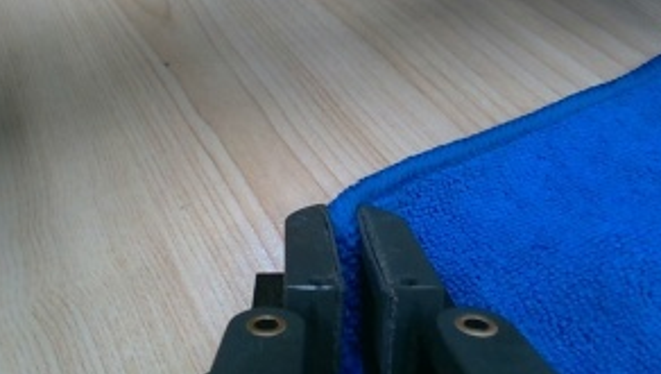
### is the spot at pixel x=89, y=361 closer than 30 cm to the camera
Yes

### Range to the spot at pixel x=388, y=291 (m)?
0.076 m

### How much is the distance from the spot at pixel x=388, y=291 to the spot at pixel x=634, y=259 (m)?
0.070 m

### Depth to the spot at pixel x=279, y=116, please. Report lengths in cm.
16.4 cm

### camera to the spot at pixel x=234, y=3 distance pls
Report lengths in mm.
202 mm

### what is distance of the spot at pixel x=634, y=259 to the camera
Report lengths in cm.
11.4 cm

